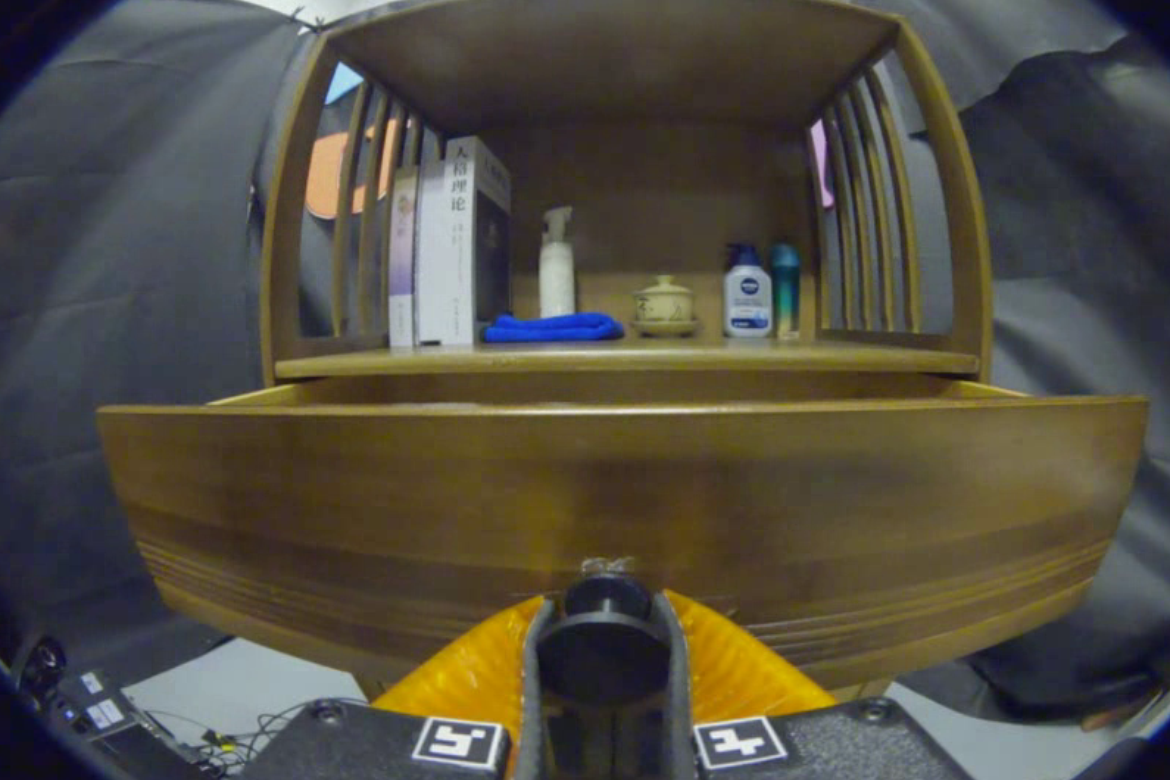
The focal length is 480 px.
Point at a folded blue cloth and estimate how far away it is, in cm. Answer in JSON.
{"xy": [552, 328], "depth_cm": 47.4}
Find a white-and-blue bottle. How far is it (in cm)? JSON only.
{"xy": [748, 292], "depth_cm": 55.7}
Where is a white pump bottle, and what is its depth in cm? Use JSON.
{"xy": [557, 265], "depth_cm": 55.8}
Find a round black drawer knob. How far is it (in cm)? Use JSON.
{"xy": [604, 629], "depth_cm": 9.8}
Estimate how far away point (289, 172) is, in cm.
26.8
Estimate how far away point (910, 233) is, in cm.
34.0
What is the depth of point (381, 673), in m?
0.145
